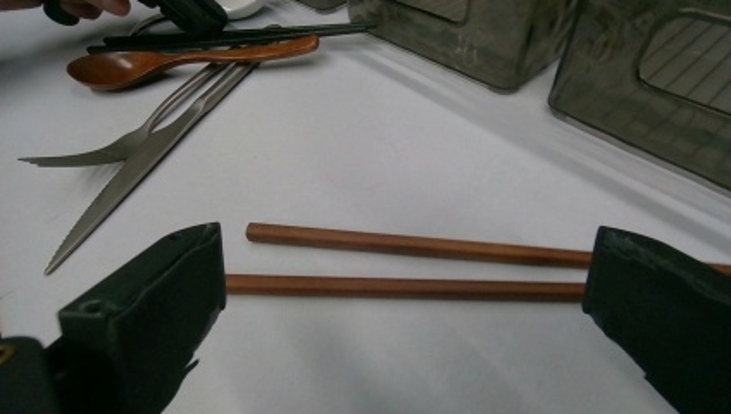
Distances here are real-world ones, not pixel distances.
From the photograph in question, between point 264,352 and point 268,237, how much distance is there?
0.050m

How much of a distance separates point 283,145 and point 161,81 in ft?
0.433

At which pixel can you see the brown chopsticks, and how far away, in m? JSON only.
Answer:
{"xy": [406, 288], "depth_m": 0.144}

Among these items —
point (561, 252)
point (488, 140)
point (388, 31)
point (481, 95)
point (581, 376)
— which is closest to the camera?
point (581, 376)

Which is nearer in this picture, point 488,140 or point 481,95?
point 488,140

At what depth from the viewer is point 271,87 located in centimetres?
25.0

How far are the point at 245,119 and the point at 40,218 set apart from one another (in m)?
0.119

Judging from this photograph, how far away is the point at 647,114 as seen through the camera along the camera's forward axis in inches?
6.53

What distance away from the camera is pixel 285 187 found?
189mm

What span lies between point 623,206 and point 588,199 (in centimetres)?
1.3

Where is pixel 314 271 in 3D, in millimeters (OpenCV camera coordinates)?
(-21, 27, 156)

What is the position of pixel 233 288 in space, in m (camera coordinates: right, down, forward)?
(-0.054, 0.034, 0.153)

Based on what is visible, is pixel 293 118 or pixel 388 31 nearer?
pixel 293 118

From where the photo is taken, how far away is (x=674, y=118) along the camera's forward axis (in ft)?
0.519

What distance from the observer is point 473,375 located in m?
0.124

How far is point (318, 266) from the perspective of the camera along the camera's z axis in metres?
0.157

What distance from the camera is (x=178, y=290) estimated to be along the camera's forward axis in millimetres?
68

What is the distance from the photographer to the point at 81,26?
1.156 ft
